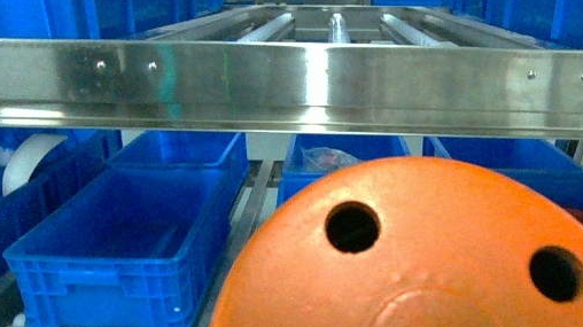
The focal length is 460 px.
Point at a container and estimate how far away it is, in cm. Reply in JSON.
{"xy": [88, 275], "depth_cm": 78.6}
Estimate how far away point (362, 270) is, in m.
0.08
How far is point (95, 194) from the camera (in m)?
1.11
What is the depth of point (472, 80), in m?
0.50
